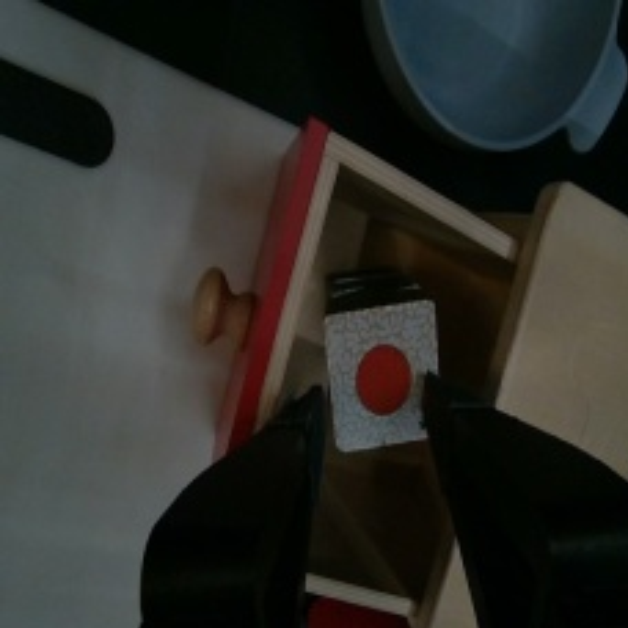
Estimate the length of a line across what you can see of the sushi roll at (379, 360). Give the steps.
Physical size: about 3.7 cm
Opposite edges: (326, 360), (436, 360)
Size in pixels = 436 - 326 = 110 px
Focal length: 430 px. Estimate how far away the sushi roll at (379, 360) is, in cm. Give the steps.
Depth = focal length * physical size / size in pixels = 430 * 3.7 / 110 = 14.5 cm
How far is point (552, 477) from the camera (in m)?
0.08
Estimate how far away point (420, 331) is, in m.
0.14
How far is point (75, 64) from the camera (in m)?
0.18
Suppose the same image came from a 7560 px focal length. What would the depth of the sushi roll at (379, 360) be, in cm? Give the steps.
Depth = focal length * physical size / size in pixels = 7560 * 3.7 / 110 = 254.3 cm
